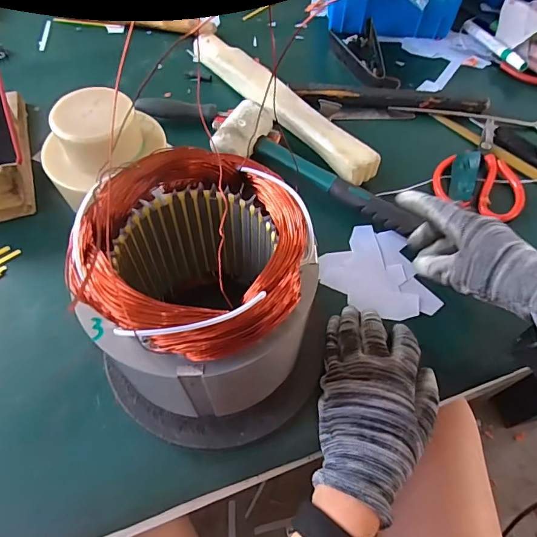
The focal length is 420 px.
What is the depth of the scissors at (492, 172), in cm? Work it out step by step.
Edge pixels: (433, 116), (515, 218)
Physical span across the view ≈ 15.8 cm
Span in the image = sqrt((515 - 433)^2 + (218 - 116)^2) = 131 px
Depth = focal length * physical span / span in the image = 420 * 15.8 / 131 = 50.7 cm
